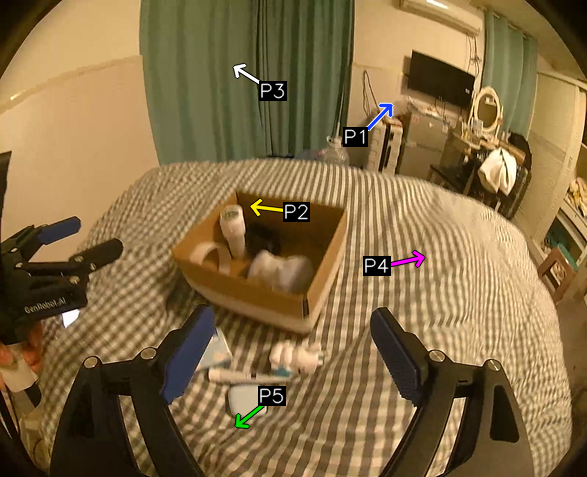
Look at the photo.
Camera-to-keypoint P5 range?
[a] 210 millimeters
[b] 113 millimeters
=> a
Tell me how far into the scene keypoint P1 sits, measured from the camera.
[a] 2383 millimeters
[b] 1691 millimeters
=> b
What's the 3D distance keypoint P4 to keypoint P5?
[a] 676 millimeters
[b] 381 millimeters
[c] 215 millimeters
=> b
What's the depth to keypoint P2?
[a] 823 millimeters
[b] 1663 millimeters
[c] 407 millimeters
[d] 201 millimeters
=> c
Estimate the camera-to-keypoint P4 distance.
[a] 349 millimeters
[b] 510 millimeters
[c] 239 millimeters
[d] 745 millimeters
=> a
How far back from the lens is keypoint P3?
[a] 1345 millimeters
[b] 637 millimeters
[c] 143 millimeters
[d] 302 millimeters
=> a
